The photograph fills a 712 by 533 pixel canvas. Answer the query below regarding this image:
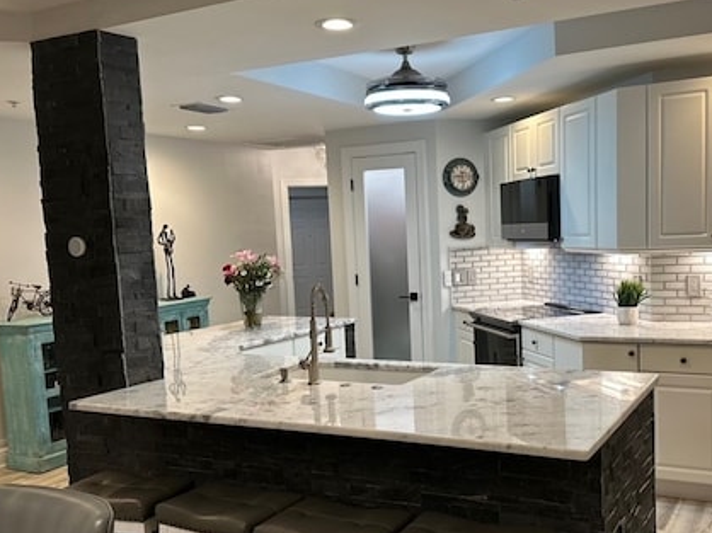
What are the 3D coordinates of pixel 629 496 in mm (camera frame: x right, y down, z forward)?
(957, 804, 2419)

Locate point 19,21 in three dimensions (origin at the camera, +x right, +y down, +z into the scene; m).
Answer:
(-1.40, -1.02, 3.23)

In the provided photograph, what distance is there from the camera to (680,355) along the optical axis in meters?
3.64

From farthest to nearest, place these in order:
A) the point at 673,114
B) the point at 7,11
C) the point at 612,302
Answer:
the point at 612,302 > the point at 673,114 > the point at 7,11

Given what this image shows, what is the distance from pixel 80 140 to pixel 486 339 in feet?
10.0

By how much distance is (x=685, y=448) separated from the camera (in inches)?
144

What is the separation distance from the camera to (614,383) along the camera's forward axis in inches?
103

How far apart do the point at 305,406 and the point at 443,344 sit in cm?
335

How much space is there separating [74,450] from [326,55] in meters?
2.12

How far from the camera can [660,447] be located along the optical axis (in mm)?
3747

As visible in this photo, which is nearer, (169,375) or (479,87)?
(169,375)

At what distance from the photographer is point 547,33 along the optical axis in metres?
3.81

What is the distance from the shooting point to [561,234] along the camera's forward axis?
4.74 m

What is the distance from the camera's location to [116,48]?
3.15 m

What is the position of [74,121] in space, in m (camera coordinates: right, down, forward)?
(-1.17, -0.60, 3.19)

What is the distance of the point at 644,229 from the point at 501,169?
1696 millimetres

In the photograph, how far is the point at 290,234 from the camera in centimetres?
779

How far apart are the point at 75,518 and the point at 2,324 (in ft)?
11.6

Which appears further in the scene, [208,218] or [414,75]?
[208,218]

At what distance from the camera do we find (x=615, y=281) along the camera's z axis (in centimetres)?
462

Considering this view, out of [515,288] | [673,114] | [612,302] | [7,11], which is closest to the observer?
[7,11]

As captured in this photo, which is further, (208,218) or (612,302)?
(208,218)

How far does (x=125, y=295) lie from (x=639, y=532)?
228cm
